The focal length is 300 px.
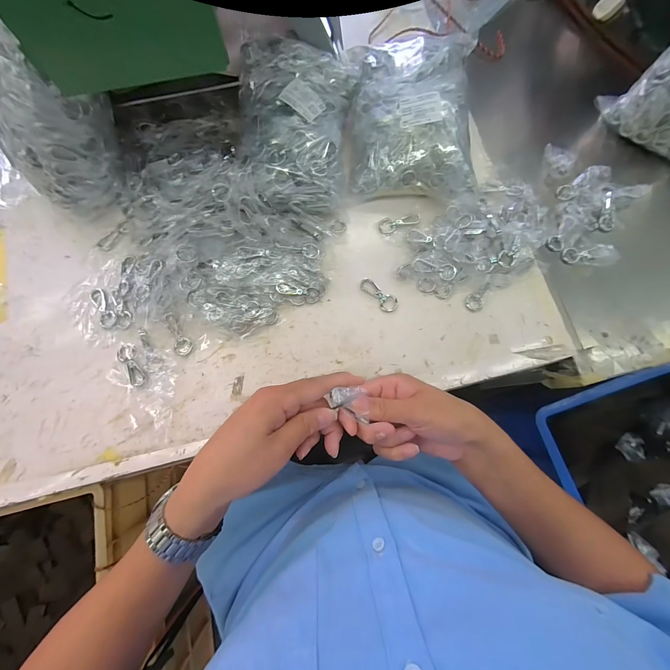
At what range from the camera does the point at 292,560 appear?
0.274 metres

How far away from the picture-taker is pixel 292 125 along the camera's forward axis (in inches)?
14.50

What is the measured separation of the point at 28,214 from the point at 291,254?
0.377m

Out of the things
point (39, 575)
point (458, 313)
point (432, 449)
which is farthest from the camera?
point (39, 575)

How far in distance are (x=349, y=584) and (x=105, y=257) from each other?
45.9 cm

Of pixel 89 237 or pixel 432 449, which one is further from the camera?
pixel 89 237

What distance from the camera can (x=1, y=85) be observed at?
0.296m

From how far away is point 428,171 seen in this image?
1.298ft

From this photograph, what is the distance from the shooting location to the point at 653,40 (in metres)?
0.526

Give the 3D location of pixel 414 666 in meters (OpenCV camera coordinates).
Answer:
(0.047, 0.196, 0.178)

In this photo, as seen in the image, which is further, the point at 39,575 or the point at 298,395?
the point at 39,575

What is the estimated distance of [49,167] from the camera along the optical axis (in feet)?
1.141

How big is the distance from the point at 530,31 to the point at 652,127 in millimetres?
448

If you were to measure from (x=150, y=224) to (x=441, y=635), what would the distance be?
49.5 cm

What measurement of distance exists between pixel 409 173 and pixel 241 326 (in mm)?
298

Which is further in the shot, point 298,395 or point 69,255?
point 69,255

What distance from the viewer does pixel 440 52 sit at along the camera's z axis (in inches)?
15.43

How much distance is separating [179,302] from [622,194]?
0.621m

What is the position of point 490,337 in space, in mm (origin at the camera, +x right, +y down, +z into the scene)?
(203, 3, 396)

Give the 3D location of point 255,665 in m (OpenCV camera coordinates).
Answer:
(-0.048, 0.202, 0.185)

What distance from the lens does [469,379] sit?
382 millimetres

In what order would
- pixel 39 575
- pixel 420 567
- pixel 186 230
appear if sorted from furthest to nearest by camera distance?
pixel 39 575 → pixel 186 230 → pixel 420 567

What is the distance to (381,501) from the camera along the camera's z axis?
30.2 cm
